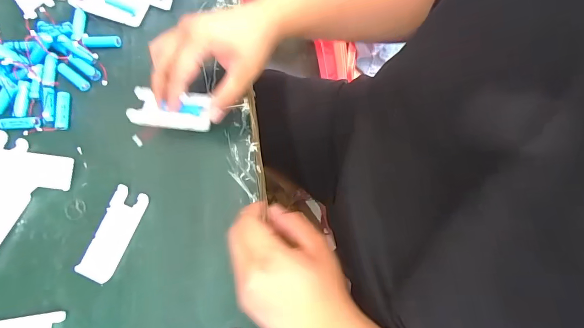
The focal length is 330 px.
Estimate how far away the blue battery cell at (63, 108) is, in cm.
42.7
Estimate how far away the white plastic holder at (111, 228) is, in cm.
38.4
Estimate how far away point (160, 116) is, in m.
0.38
